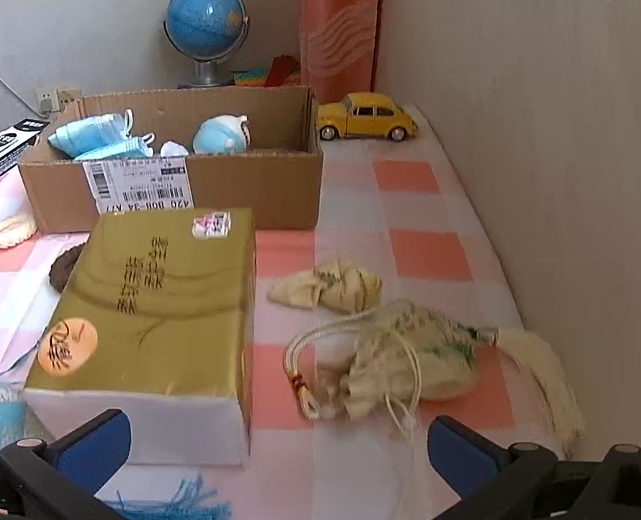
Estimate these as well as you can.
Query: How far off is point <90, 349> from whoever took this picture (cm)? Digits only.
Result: 17
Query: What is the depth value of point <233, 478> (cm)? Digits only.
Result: 19
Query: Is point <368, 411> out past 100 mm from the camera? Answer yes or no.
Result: yes
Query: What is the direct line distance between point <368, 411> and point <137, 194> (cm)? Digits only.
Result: 22
